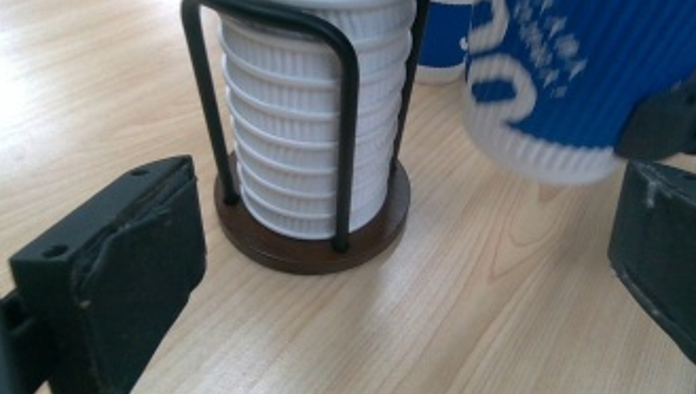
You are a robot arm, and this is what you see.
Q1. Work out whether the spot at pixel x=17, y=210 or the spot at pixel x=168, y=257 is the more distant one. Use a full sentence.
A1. From the camera's viewpoint, the farther of the spot at pixel x=17, y=210 and the spot at pixel x=168, y=257 is the spot at pixel x=17, y=210.

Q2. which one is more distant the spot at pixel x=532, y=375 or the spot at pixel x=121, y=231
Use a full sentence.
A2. Comparing the spot at pixel x=532, y=375 with the spot at pixel x=121, y=231, the object at greater depth is the spot at pixel x=532, y=375.

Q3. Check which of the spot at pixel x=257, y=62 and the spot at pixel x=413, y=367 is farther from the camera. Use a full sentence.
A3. Between the spot at pixel x=257, y=62 and the spot at pixel x=413, y=367, the one lying at greater depth is the spot at pixel x=413, y=367.

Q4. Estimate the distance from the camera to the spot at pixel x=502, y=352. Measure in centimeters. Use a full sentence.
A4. The scene depth at the spot at pixel x=502, y=352 is 20.7 cm.

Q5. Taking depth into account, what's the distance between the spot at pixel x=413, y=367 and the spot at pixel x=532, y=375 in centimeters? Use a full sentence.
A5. The vector from the spot at pixel x=413, y=367 to the spot at pixel x=532, y=375 has a length of 5.3 cm.

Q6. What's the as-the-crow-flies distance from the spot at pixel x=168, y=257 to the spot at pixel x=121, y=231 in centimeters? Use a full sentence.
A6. The real-world distance between the spot at pixel x=168, y=257 and the spot at pixel x=121, y=231 is approximately 1.4 cm.

